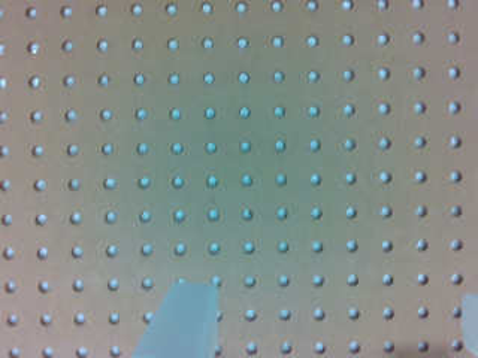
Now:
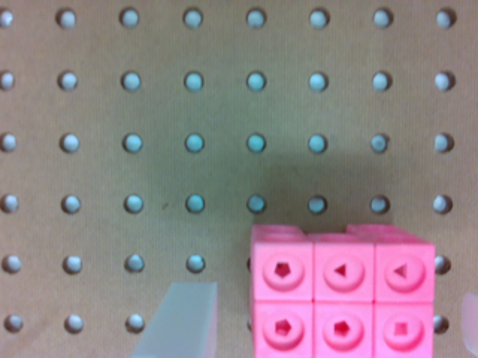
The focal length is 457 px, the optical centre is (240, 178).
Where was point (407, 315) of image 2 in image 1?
out of view
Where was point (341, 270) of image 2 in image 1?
out of view
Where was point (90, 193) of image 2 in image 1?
out of view
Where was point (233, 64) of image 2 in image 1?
[135, 311]
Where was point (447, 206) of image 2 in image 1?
out of view
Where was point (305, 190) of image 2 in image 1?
out of view
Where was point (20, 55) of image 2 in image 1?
[19, 309]
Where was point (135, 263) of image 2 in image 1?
out of view
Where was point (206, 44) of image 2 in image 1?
[120, 300]
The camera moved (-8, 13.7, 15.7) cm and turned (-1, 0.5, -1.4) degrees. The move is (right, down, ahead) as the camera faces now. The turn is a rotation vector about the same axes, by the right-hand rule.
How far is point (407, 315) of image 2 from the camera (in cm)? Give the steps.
In image 1: out of view, so can't triangulate
Depth ≈ 15.1 cm
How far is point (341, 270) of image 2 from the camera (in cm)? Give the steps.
In image 1: out of view, so can't triangulate
Depth ≈ 15.3 cm
